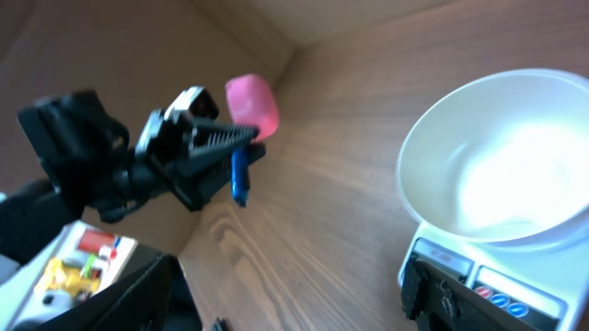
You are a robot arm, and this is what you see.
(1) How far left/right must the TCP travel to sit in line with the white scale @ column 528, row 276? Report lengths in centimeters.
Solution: 20.9 right
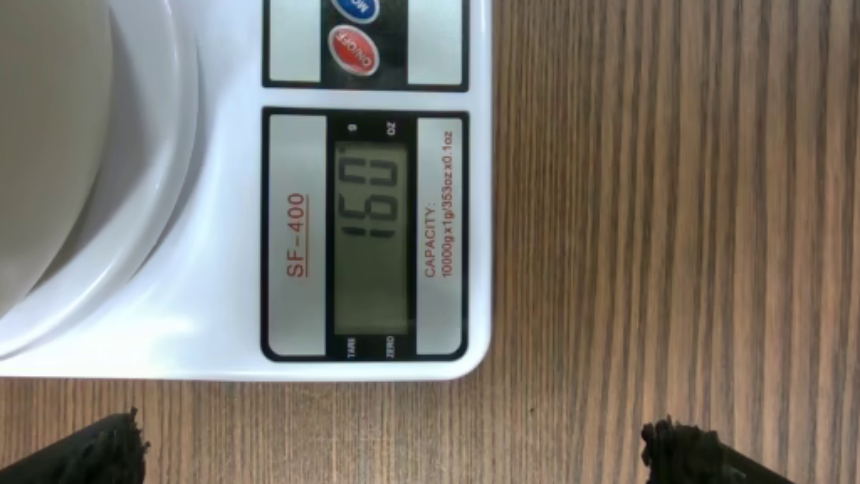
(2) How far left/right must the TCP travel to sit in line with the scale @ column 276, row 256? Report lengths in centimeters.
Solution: 3.5 left
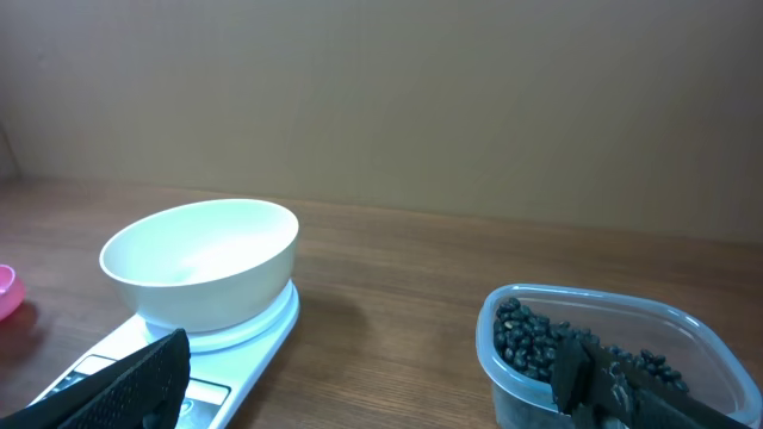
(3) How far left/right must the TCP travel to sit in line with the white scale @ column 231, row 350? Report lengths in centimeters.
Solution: 12.4 left
